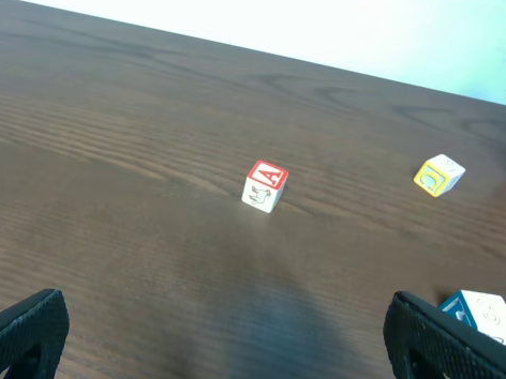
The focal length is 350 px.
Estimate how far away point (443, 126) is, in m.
0.486
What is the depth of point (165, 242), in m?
0.283
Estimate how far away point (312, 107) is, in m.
0.472
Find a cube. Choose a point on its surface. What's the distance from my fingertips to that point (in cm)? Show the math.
Where the fingertips would meet: pixel (219, 310), depth ≈ 9.5 cm
Cube: pixel (265, 182), depth ≈ 30.5 cm
Ahead = object depth - fingertip depth = 30.5 - 9.5 = 21.0 cm
Right of the fingertips ≈ 3.8 cm
Down from the fingertips ≈ -3.8 cm
Distance = √(ahead² + right² + down²) = √(21.0² + 3.8² + (-3.8)²) = 21.7 cm
